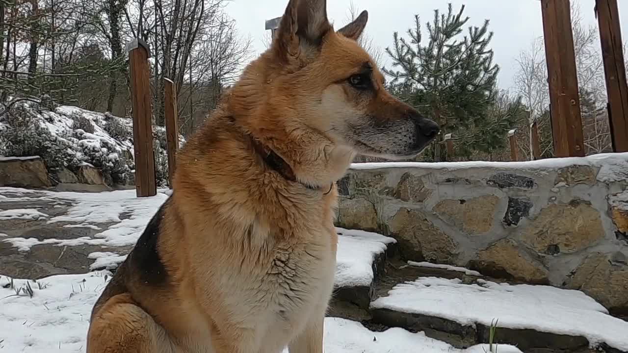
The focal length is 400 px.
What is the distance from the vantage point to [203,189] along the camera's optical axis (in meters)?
1.53

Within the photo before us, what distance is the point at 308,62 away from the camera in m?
1.61

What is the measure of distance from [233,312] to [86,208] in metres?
5.26

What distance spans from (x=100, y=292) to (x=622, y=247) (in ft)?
12.3

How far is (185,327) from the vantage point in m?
1.56

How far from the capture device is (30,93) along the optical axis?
22.1 feet

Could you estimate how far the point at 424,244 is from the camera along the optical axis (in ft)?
12.1

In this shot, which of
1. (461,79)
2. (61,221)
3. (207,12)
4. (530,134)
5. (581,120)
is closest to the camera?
(581,120)

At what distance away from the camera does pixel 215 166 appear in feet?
5.10

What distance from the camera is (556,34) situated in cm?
342

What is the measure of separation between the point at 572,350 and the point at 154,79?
15.4 metres

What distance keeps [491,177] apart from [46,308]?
341 centimetres

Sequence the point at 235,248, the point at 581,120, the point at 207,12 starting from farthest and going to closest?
the point at 207,12
the point at 581,120
the point at 235,248

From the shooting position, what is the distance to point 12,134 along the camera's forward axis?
8898mm

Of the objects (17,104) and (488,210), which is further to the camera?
(17,104)

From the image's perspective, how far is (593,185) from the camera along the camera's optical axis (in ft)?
9.77

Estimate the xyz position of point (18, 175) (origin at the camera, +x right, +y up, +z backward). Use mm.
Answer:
(-6433, 16, -8656)

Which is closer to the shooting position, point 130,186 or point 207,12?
point 130,186

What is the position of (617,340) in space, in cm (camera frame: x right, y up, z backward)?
(171, -93, -224)

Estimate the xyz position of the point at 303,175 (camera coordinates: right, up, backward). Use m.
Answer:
(-0.04, 0.00, -1.57)

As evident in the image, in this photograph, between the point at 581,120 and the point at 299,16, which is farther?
the point at 581,120

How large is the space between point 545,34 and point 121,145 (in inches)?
403

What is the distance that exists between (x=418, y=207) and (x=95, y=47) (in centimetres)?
1389
